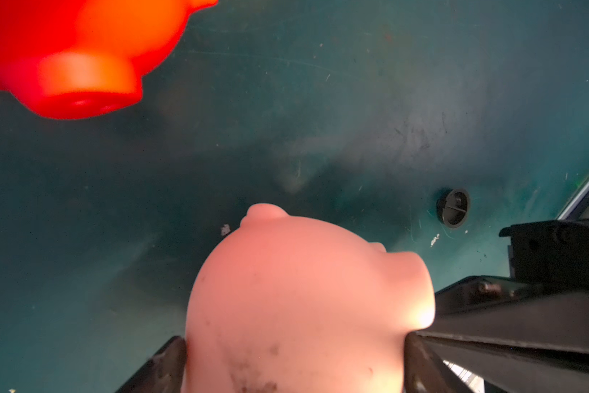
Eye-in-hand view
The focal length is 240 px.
[request] Suppose the picture is mirrored top-to-bottom. Is the peach-pink piggy bank near (306, 305) then to the right or left of the red piggy bank near (59, 36)?
[reply] Right.
[request] Cropping away the upper part of the picture bit by bit, which of the red piggy bank near (59, 36) or the peach-pink piggy bank near (306, 305) is the last to remain?
[reply] The peach-pink piggy bank.
[request] If every pixel's x were replaced by width minus x, which side would the red piggy bank near (59, 36) land on, right or left?
[reply] Right.
